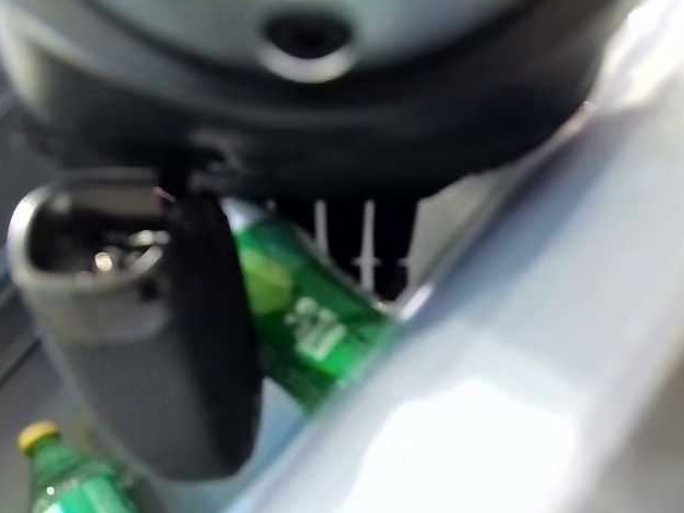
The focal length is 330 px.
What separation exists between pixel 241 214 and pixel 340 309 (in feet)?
0.12

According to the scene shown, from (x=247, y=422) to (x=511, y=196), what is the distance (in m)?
0.08

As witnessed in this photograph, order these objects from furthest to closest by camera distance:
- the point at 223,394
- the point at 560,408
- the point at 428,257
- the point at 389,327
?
the point at 428,257 > the point at 389,327 > the point at 223,394 > the point at 560,408

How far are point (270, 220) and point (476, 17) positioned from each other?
67 mm

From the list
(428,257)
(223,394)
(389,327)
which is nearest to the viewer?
(223,394)

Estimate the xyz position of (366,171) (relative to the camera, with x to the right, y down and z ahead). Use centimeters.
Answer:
(0.4, -1.6, 6.2)

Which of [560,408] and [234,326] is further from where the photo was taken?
[234,326]

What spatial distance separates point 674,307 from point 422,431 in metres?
0.04

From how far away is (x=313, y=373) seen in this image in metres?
0.08

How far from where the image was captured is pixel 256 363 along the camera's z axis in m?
0.07

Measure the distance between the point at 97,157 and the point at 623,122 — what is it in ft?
0.33

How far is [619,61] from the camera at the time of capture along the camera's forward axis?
83mm

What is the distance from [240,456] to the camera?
0.230 ft

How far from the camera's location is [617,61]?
83 millimetres

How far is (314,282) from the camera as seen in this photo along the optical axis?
8.8 cm

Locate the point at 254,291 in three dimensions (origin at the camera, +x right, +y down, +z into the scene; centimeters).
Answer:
(-2.3, 0.9, 8.3)

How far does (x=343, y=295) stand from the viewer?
8.7 cm

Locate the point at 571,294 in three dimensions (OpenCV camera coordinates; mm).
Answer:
(32, 5, 46)

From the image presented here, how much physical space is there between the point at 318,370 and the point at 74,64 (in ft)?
0.23

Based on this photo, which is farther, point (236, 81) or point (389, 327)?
point (389, 327)

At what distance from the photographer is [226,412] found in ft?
0.21

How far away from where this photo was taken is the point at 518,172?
0.08m

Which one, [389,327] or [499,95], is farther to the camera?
[389,327]
